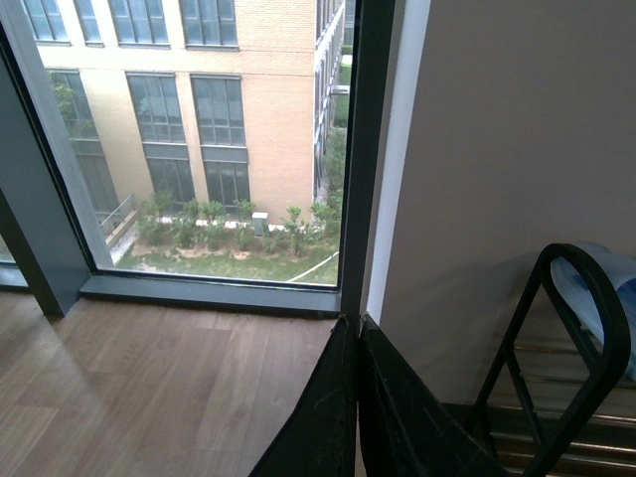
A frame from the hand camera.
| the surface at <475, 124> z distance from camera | 43.7 cm |
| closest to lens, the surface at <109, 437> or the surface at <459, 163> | The surface at <459, 163> |
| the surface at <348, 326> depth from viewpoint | 9.2 cm |
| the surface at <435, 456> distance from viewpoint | 5.7 cm |
